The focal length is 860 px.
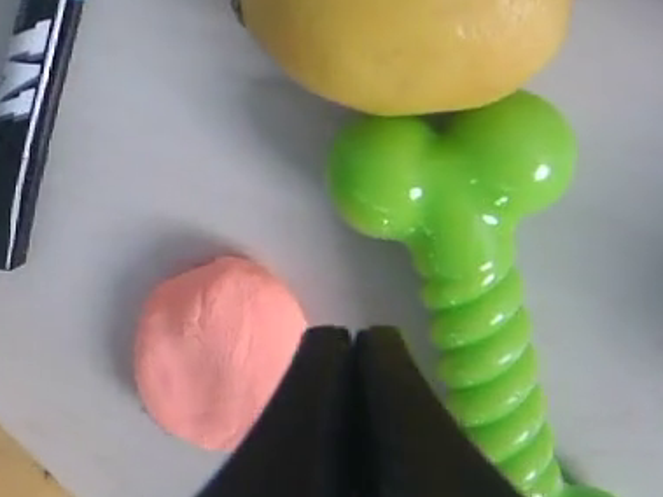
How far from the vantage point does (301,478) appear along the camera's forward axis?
0.268 feet

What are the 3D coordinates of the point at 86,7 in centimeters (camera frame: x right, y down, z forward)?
(-6.5, -6.4, 22.6)

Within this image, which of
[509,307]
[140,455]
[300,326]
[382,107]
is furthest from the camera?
[140,455]

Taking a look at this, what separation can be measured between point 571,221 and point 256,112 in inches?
3.41

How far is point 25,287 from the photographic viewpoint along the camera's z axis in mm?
248

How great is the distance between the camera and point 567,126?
0.199 meters

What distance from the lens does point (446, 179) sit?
7.82 inches

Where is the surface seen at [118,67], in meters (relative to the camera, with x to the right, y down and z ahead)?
(-0.057, -0.048, 0.229)

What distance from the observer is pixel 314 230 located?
0.232 meters

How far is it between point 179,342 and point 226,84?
0.068m

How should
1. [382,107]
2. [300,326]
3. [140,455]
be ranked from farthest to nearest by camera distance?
[140,455] → [300,326] → [382,107]

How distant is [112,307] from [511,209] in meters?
0.115

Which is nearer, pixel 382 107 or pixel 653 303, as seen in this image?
pixel 382 107

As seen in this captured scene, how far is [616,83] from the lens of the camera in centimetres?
21.1

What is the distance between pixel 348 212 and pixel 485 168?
0.112 ft

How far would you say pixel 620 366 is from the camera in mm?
229

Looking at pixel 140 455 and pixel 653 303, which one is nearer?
pixel 653 303

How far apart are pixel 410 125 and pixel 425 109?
0.018 m

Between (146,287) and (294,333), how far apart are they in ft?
0.149

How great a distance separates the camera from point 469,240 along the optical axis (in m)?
0.201

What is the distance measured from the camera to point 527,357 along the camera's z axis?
0.693ft

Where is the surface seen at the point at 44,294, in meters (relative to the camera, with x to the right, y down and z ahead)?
(-0.080, 0.013, 0.247)

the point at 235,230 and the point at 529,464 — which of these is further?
the point at 235,230
